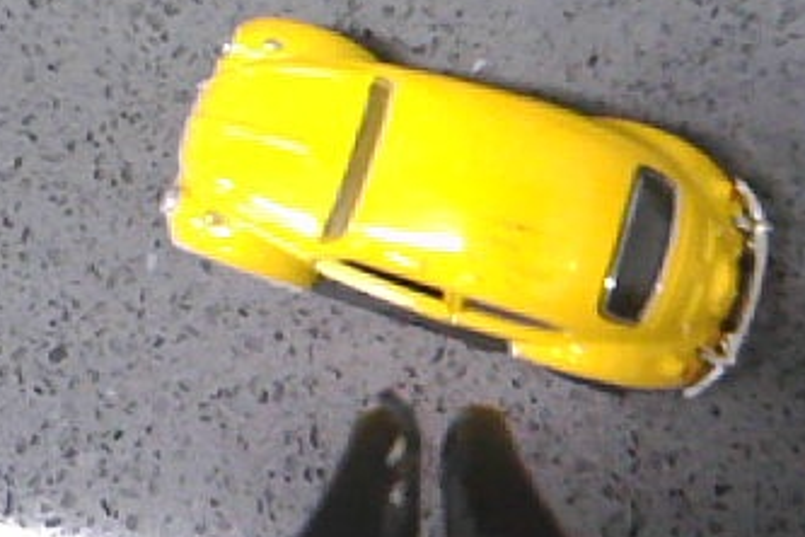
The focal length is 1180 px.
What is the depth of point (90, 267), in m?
0.235
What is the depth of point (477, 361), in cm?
22.7
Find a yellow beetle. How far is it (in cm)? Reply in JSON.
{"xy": [583, 240], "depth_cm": 19.3}
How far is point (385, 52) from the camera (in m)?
0.240
